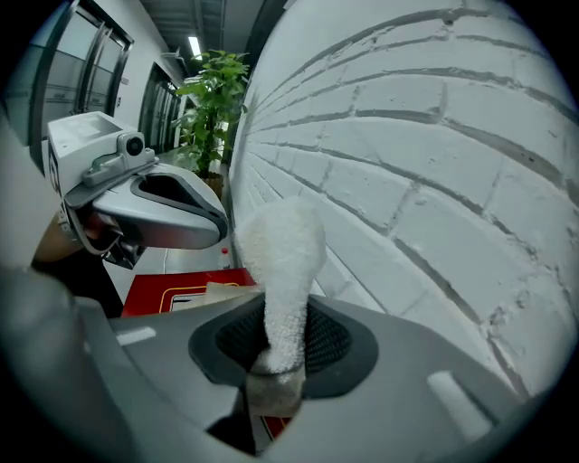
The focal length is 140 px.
### The point at (184,157) is how far from the camera? Use inches.
~35.9 inches

### whether the point at (377,218) is farther from the viewer than the point at (185,124)
no

### Please report the distance between the lens and the point at (321,112). Use inches.
~8.2 inches

### What's the straight distance from the point at (377,218) over to the point at (321,112)? Use inches.
~8.7 inches

### Distance from camera to the point at (330,256): does it exceed 10 inches?
no

### In terms of distance from the camera, does the point at (182,184) exceed the point at (295,123)?
no

### Checking: how far is the point at (182,184) from the point at (184,157)? Use inches.
~49.9 inches

